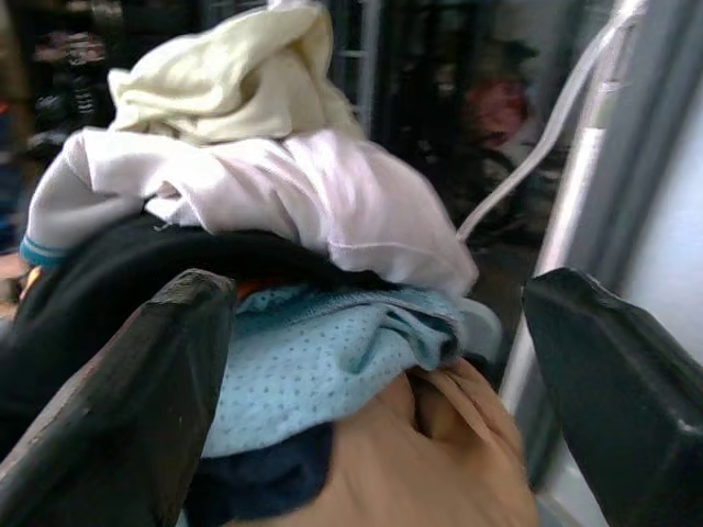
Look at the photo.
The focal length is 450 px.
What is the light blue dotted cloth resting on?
It is resting on a tan cloth and a dark navy cloth.

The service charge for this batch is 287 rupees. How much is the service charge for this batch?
The service charge is 287 rupees.

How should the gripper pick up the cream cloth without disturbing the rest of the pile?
Pinch a loose fold near its top and lift it slowly straight up.

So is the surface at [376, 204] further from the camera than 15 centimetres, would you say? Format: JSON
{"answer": true}

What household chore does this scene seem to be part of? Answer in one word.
Laundry

